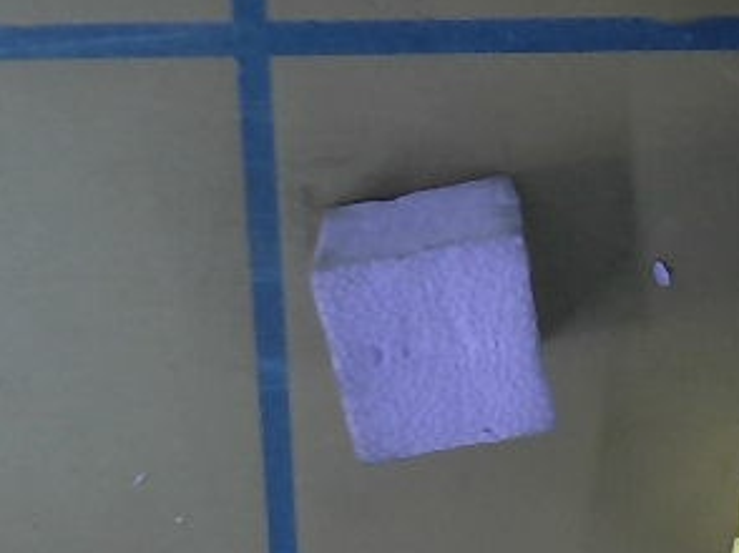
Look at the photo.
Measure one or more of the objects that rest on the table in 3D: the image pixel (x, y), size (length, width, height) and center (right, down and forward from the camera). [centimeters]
- purple foam block: [423, 297]; [5.8, 5.4, 6.4]; [1.9, 0.8, 33.0] cm

